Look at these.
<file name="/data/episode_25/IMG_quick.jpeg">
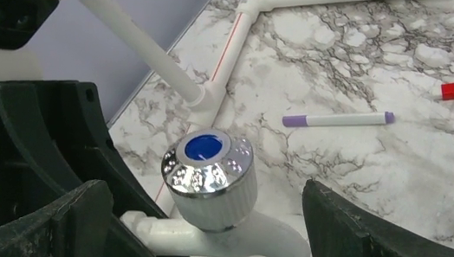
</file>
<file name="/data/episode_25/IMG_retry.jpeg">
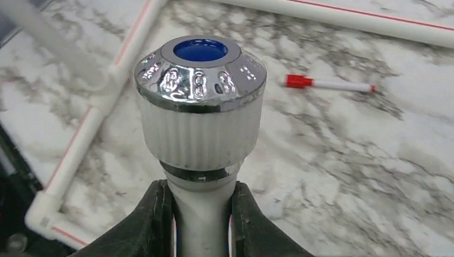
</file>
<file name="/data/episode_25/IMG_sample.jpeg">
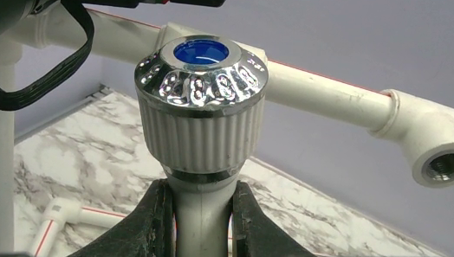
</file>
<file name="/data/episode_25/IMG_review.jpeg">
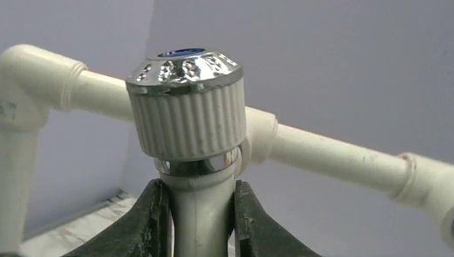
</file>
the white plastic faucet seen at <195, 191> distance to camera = 4.9 inches
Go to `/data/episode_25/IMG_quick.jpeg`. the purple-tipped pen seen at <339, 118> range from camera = 16.2 inches
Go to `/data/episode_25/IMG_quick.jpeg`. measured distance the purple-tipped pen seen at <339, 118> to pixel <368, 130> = 1.2 inches
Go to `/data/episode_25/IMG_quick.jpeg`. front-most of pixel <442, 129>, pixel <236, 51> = pixel <442, 129>
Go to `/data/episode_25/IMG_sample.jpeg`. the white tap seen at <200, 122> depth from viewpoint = 3.8 inches
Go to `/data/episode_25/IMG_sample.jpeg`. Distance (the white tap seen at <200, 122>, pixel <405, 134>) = 7.5 inches
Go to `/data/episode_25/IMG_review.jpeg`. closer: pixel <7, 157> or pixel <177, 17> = pixel <7, 157>
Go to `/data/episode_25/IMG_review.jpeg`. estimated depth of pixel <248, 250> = 3.2 inches
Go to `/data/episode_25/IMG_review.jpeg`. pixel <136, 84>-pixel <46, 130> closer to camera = pixel <136, 84>
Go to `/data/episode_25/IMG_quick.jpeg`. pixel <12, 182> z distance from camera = 6.9 inches
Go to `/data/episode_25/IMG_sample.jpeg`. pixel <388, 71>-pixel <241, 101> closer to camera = pixel <241, 101>
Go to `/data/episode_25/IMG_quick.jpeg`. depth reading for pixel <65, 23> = 22.7 inches
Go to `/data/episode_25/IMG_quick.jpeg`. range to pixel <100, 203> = 5.3 inches
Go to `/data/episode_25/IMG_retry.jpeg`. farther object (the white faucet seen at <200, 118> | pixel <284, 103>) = pixel <284, 103>
